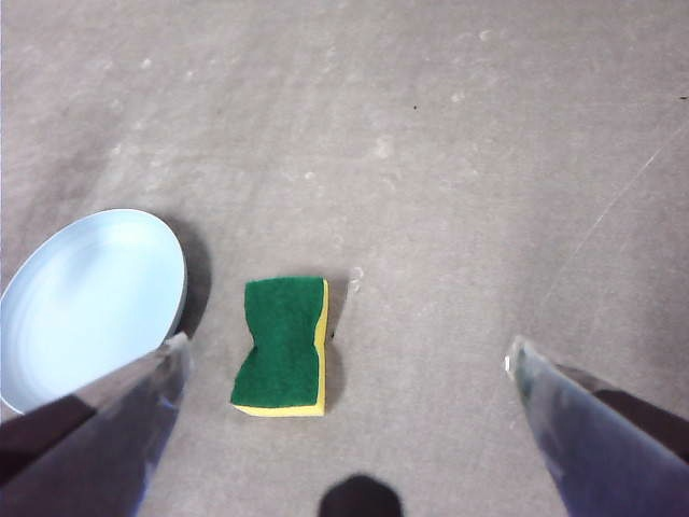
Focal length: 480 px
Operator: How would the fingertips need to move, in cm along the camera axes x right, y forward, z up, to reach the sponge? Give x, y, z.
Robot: -5.1, 21.4, -6.0
